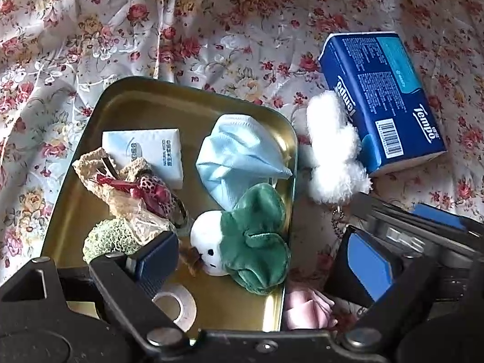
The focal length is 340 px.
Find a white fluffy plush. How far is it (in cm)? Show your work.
Position in the image: (331, 157)
Edges: (316, 95), (343, 204)
Size in the image = sqrt((343 - 316)^2 + (204 - 95)^2) = 112 px
True size: about 11.0 cm
Distance from the camera = focal length * true size / size in the image = 340 * 11.0 / 112 = 33.4 cm
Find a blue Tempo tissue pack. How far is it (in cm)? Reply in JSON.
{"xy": [385, 99], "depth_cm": 33.2}
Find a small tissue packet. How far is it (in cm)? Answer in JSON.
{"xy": [149, 152], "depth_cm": 28.7}
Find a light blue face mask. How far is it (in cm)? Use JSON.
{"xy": [238, 157], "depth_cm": 29.7}
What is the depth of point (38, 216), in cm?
25.9
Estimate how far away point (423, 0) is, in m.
0.524
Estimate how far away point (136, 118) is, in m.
0.327
